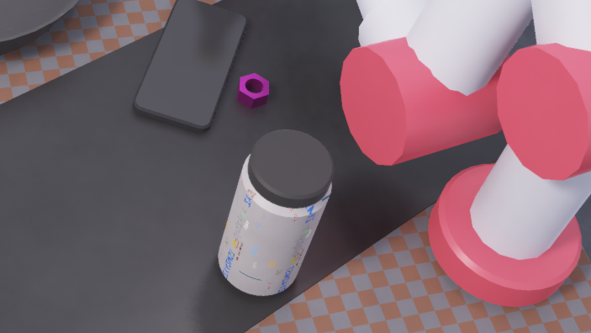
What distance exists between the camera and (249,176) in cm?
72.6

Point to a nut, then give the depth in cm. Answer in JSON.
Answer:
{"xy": [255, 85], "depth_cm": 93.3}

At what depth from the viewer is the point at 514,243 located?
2.721 ft

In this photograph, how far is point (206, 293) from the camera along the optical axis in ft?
2.654

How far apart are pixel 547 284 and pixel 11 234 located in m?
0.416

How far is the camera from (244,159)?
89.1 cm

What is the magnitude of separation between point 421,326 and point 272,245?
15.6cm

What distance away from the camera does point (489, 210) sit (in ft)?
2.717

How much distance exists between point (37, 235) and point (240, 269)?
0.159 metres

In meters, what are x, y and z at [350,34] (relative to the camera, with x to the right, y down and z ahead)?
(0.052, -0.124, 1.002)

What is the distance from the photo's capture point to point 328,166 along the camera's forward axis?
73.1 centimetres

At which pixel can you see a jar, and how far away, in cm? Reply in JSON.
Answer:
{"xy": [275, 211], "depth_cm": 72.3}

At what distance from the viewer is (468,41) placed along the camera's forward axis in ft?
2.477

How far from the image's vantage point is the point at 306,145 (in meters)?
0.738

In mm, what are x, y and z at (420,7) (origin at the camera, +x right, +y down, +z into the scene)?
(97, -123, 829)
